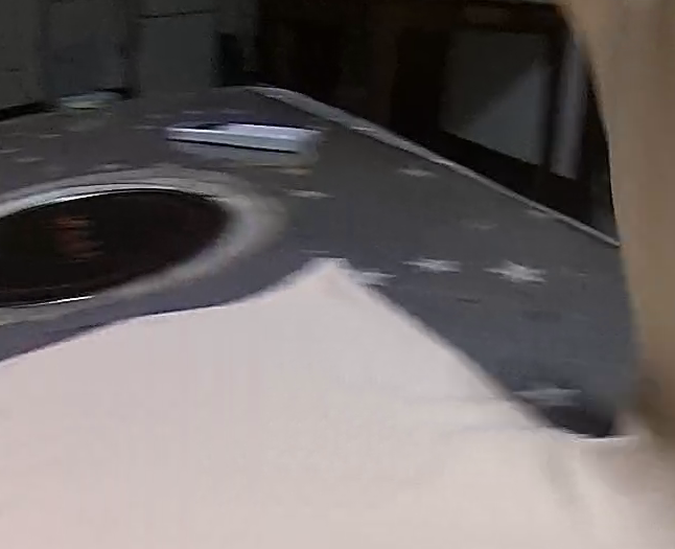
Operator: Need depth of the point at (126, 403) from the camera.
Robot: 1.0 feet
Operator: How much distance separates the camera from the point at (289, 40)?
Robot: 9.3 feet
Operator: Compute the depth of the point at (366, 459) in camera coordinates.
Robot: 0.9 feet
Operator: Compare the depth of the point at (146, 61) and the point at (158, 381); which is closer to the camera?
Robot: The point at (158, 381)
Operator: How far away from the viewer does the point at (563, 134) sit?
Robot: 8.7 feet
